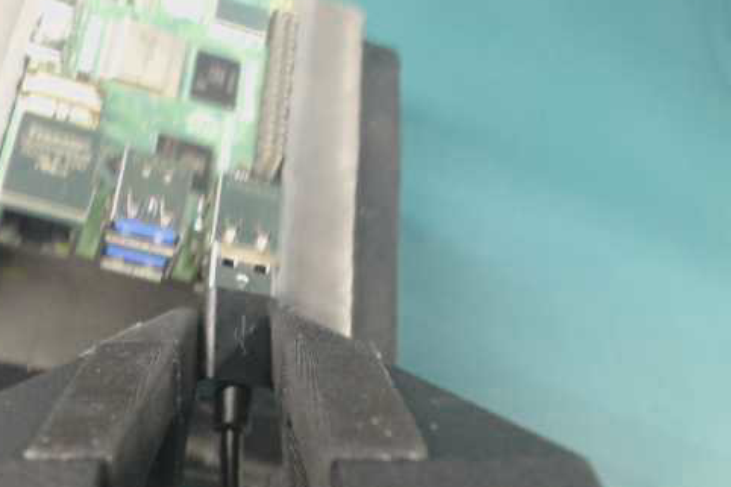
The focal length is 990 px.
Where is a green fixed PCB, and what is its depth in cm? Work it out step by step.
Location: (149, 106)
Edges: (21, 82), (282, 147)
Apparent size = √((282 - 21)² + (147 - 82)²) = 269 px
True size ≈ 5.4 cm
Depth = focal length · true size / apparent size = 990 · 5.4 / 269 = 19.9 cm
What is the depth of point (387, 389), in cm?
11.5
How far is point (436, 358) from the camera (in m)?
0.262
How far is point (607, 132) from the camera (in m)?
0.320
